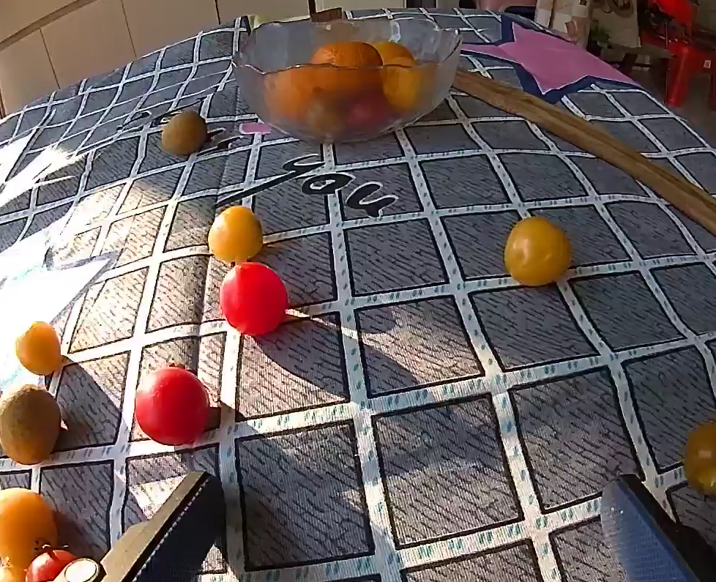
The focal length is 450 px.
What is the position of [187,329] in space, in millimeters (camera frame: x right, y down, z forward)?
(-61, 12, 153)

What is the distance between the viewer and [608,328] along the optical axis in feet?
0.449

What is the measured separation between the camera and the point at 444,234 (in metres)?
0.174

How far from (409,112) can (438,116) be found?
34 millimetres

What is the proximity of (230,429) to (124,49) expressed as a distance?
1.520 meters

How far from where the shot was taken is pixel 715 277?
5.85 inches

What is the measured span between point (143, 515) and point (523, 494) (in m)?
0.106

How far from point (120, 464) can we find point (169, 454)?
0.018 m

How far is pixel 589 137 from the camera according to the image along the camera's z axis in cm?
21.6

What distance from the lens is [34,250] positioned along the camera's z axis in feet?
0.678

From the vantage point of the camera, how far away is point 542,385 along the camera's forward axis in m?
0.124

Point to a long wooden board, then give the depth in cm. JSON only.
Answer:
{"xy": [648, 176], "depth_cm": 19.3}

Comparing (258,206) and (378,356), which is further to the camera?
(258,206)

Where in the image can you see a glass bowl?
(345,73)

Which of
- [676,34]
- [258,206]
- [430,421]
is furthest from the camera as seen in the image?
[676,34]

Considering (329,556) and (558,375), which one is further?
(558,375)

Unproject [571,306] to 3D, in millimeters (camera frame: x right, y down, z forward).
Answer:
(74, 4, 145)

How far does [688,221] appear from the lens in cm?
17.4

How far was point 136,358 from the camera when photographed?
14.6 centimetres
